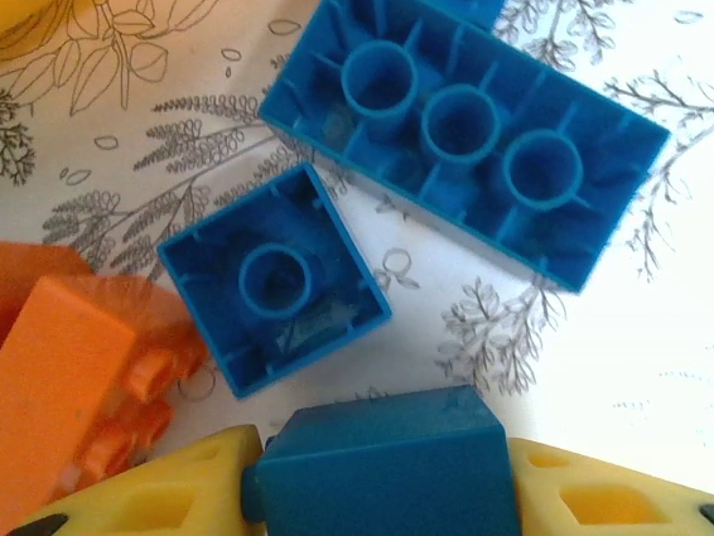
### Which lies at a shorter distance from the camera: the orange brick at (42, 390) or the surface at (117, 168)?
orange brick at (42, 390)

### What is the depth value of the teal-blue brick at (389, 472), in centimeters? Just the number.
6.9

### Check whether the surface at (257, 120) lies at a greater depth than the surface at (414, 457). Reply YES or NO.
YES

